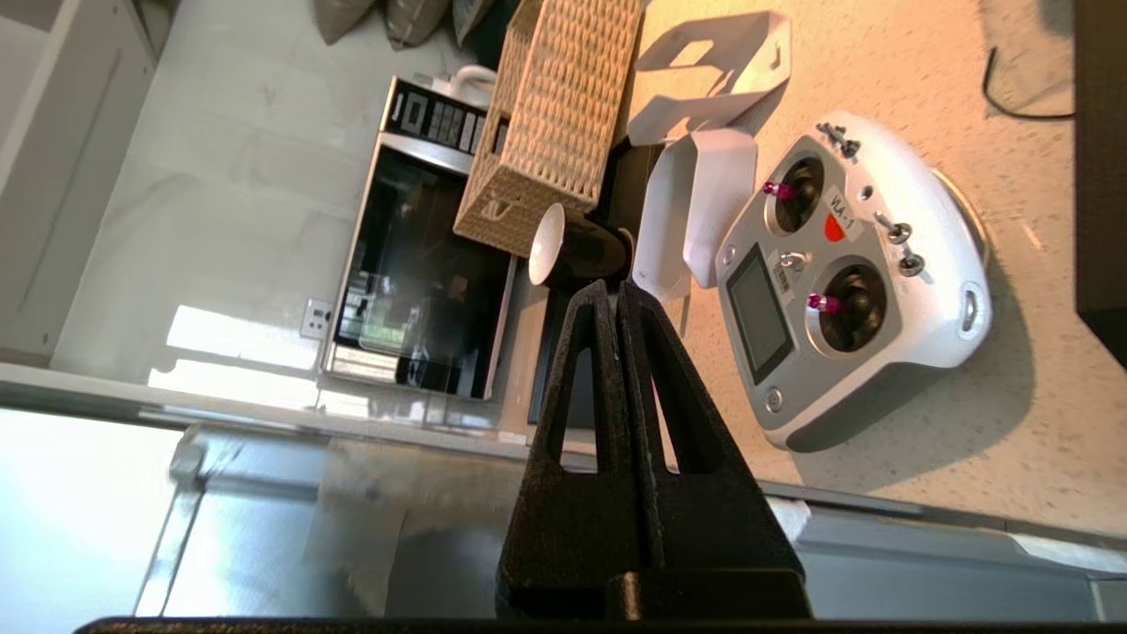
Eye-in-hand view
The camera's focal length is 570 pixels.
the remote controller vs the microwave nearer camera: The remote controller.
the wicker basket/the black cup closer to camera: The black cup.
Distance (the microwave, the black cup): 45.3 cm.
